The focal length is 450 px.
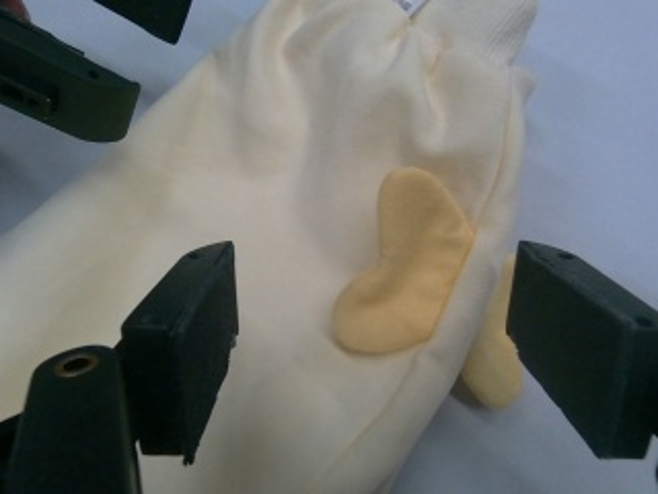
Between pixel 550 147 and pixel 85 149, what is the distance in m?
0.202

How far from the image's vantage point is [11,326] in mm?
138

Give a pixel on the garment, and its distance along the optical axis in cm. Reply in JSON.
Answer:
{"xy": [288, 186], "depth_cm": 15.6}

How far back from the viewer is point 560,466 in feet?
0.396

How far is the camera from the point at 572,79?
0.181 metres

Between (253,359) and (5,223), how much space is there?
0.149 meters

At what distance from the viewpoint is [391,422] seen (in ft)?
0.335

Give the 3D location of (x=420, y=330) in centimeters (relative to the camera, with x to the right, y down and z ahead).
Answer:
(2.3, 2.1, 11.0)

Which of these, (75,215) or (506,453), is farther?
(75,215)

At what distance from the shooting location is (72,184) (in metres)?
0.165

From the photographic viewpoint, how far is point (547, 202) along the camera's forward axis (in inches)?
6.19

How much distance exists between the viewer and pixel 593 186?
0.517ft

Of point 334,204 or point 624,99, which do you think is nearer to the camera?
point 334,204

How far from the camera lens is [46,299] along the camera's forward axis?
143 mm

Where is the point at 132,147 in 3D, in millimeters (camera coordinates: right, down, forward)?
(-73, -37, 167)

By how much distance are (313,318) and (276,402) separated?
0.025 m

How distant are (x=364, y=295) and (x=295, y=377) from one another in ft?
0.093

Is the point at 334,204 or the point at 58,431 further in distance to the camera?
the point at 334,204
